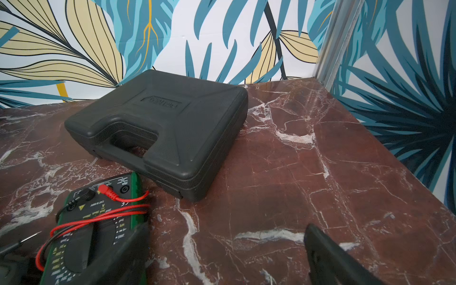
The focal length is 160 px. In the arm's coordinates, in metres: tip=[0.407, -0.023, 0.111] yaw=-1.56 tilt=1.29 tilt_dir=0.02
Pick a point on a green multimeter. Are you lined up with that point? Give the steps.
Green multimeter: pixel (75, 250)
Spot straight below the gripper: (229, 271)
Offset right in the image ≈ -0.144 m
Offset up in the image ≈ 0.008 m
Image right, in the arm's axes = (cos(yaw), sin(yaw)) = (cos(-1.56), sin(-1.56)) = (0.011, -1.000)
Image up, in the arm's axes = (-sin(yaw), cos(yaw)) = (1.000, 0.011)
Move = offset right × image right + offset up × image up = -0.144 × (0.011, -1.000) + 0.008 × (1.000, 0.011) = (0.006, 0.144) m
Target = tip + move = (0.407, -0.023) + (0.006, 0.144) = (0.413, 0.121) m
Length of the move = √(0.006² + 0.144²) = 0.144 m
Lined up (within 0.02 m)? 0.144 ≥ 0.02, so no
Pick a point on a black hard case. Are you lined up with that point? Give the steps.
Black hard case: pixel (178, 116)
Spot straight below the gripper: (229, 271)
Offset right in the image ≈ -0.067 m
Offset up in the image ≈ 0.150 m
Image right, in the arm's axes = (cos(yaw), sin(yaw)) = (cos(-1.56), sin(-1.56)) = (0.011, -1.000)
Image up, in the arm's axes = (-sin(yaw), cos(yaw)) = (1.000, 0.011)
Move = offset right × image right + offset up × image up = -0.067 × (0.011, -1.000) + 0.150 × (1.000, 0.011) = (0.149, 0.069) m
Target = tip + move = (0.407, -0.023) + (0.149, 0.069) = (0.556, 0.046) m
Length of the move = √(0.149² + 0.069²) = 0.164 m
Lined up (within 0.02 m)? 0.164 ≥ 0.02, so no
